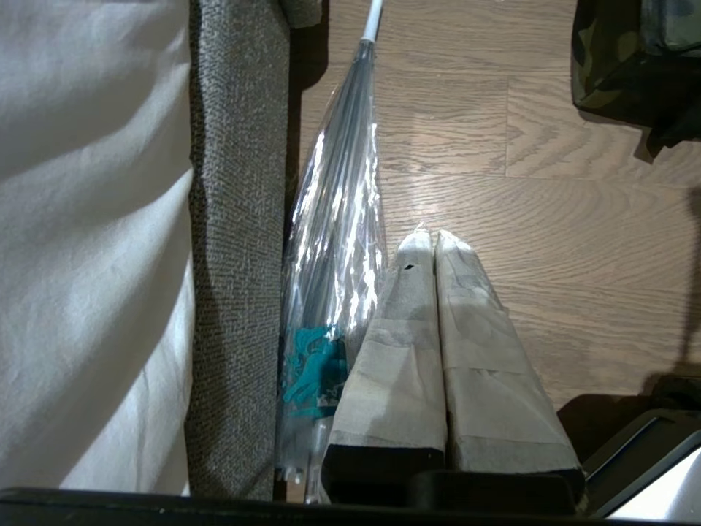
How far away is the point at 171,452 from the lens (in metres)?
0.261

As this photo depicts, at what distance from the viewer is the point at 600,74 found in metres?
0.515

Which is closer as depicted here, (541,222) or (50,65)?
(50,65)

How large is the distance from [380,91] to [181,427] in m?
0.480

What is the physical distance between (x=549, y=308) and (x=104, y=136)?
0.528 meters

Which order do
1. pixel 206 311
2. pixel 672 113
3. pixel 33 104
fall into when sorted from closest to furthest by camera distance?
pixel 33 104
pixel 206 311
pixel 672 113

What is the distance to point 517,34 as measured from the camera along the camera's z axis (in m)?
0.596

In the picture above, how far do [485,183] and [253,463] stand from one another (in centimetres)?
41.7

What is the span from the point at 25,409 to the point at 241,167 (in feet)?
0.757

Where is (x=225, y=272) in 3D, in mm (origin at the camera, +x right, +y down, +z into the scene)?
(-84, 7, 332)

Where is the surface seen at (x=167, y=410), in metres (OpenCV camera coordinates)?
(-0.090, 0.073, 0.241)

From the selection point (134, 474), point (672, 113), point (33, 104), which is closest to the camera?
point (33, 104)

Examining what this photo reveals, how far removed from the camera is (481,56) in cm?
60.0

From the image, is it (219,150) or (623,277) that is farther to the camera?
(623,277)

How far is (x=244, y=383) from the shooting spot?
1.245 feet

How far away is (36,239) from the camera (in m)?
0.171

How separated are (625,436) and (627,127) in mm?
389

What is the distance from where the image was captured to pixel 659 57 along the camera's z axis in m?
0.427

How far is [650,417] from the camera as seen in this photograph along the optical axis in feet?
1.266

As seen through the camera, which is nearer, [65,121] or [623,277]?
[65,121]

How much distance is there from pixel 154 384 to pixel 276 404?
0.307 meters

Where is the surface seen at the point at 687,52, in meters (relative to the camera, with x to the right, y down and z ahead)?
(0.310, -0.194, 0.412)

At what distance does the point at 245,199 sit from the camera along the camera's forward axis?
1.199 feet
